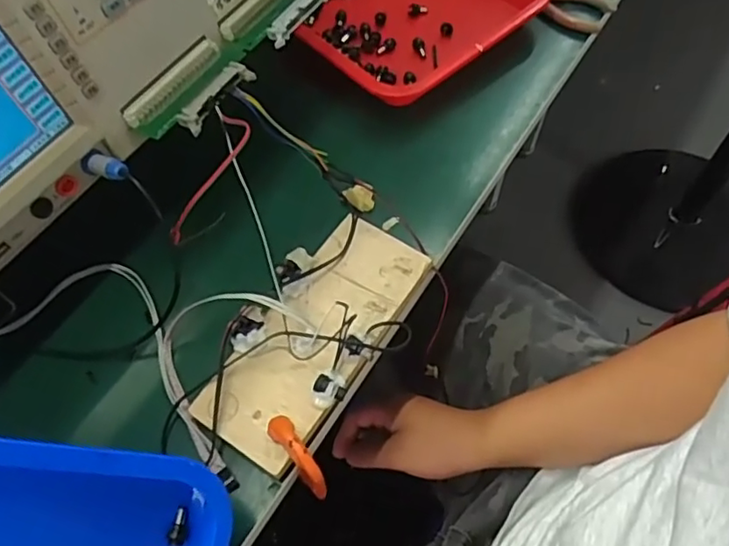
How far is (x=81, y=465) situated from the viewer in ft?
1.07

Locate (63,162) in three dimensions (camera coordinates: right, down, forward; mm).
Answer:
(-202, -74, 407)

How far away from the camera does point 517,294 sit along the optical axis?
0.62 metres

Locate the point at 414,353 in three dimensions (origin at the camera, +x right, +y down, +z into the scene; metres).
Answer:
(0.050, 0.082, 0.615)

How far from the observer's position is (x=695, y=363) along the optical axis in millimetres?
448

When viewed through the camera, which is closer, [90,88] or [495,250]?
[90,88]

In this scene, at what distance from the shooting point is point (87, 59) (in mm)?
390

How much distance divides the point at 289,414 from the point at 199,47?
0.28 m

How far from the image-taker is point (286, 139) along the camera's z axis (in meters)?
0.45

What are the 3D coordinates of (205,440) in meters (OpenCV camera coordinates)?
(-0.111, 0.117, 0.423)

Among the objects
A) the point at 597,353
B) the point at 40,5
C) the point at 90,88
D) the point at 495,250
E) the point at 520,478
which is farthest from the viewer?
the point at 495,250

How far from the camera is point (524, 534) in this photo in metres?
0.45

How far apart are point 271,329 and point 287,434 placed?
8.3cm

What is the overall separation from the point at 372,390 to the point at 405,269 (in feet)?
0.60

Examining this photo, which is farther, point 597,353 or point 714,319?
point 597,353

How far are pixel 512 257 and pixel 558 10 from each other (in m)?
0.70

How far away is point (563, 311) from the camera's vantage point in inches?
24.72

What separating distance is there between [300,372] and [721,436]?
259mm

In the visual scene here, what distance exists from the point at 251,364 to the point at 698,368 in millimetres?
328

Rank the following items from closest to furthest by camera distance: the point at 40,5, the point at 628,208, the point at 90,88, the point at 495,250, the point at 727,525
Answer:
the point at 727,525 → the point at 40,5 → the point at 90,88 → the point at 495,250 → the point at 628,208

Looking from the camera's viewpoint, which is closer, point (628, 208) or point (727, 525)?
point (727, 525)

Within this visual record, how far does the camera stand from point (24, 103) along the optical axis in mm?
376

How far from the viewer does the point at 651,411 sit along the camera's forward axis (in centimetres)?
46.0
